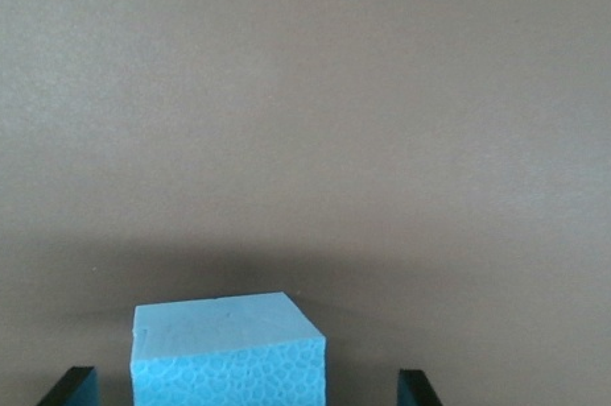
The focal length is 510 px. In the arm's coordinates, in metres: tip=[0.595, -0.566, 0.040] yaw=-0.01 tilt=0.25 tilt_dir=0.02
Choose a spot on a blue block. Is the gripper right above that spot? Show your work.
Blue block: at (227, 390)
Spot straight below the gripper: (249, 379)
Gap right in the picture ≈ -0.009 m
Gap up in the picture ≈ 0.009 m, after correcting for the viewing angle (in raw pixels, the point is below the landing spot)
Picture right, in the arm's axes = (cos(yaw), sin(yaw)) = (cos(-0.01), sin(-0.01)) = (1.000, -0.010)
Picture up, in the arm's axes = (-sin(yaw), cos(yaw)) = (0.010, 1.000)
Move = gap right × picture right + gap up × picture up = -0.009 × (1.000, -0.010) + 0.009 × (0.010, 1.000) = (-0.009, 0.009) m
New position = tip + move = (0.595, -0.566) + (-0.009, 0.009) = (0.586, -0.557) m
Distance to move = √((-0.009)² + 0.009²) = 0.013 m
Lined up (within 0.02 m)? 0.013 < 0.02, so yes
